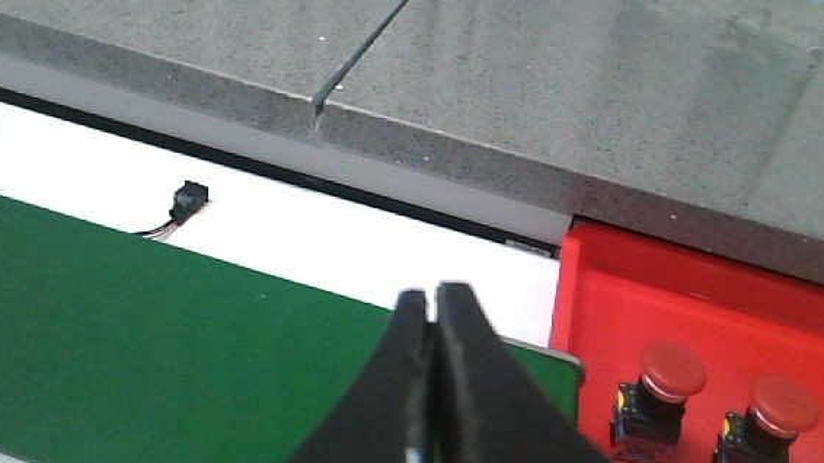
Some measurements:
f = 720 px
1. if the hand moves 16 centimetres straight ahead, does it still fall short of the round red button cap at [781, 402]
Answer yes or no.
yes
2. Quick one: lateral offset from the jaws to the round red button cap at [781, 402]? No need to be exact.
Best guess: 0.19 metres right.
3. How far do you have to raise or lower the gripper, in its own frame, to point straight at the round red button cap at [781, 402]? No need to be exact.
Move 0.21 metres down.
